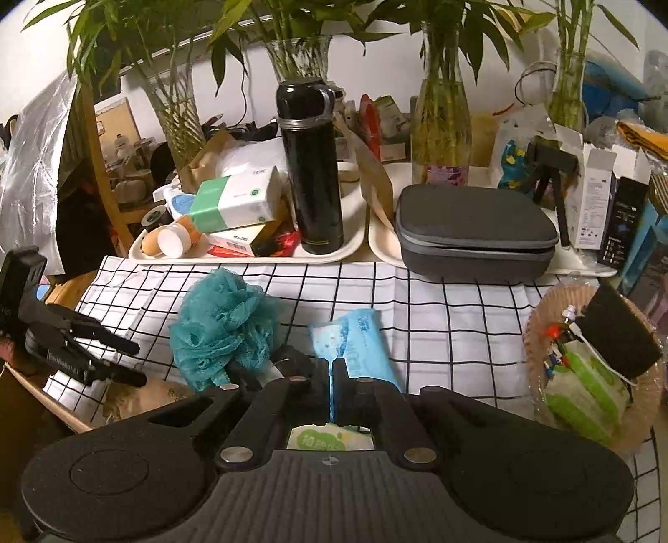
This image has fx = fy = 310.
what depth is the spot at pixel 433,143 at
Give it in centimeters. Its depth is about 44.7 cm.
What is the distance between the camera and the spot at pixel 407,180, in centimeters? Approximately 55.2 cm.
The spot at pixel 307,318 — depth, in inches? Depth: 14.8 in.
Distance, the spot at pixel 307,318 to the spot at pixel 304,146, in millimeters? approx 203 mm
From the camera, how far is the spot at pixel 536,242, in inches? The camera is 11.6 in from the spot at pixel 536,242.
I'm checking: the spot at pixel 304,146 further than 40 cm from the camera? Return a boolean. false
